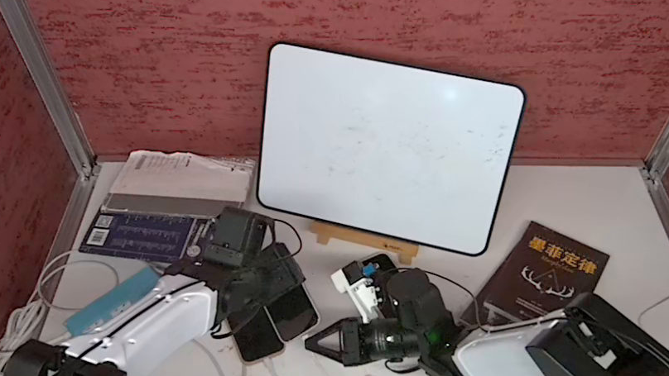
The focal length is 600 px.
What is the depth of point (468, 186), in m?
0.966
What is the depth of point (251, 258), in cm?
74.9
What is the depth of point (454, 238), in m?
1.021
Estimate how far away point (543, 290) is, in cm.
100.6
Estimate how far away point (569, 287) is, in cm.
101.1
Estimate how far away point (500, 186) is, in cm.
97.1
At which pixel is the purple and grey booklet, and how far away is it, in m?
(156, 200), 1.119 m
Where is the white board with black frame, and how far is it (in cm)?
(410, 153), 98.2 cm
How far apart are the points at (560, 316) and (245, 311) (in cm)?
43.6
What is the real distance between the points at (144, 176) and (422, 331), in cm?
67.5
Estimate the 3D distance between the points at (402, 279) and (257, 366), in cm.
29.6
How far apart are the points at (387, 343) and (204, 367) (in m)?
0.318
